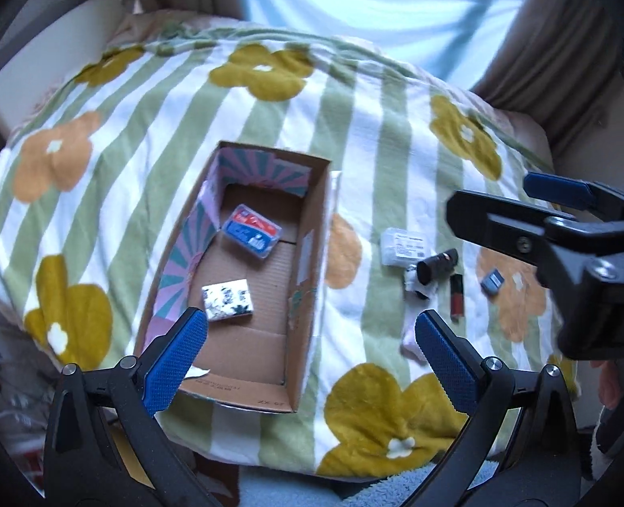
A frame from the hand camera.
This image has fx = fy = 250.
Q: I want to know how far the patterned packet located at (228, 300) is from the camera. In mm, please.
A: 332 millimeters.
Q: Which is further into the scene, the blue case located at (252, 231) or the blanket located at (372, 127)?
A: The blanket.
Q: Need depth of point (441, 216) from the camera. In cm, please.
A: 48.7 centimeters.
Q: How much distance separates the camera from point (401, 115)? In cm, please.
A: 53.9 centimeters.
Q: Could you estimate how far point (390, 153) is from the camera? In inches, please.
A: 19.9 inches.
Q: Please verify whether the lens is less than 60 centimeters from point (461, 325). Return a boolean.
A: True
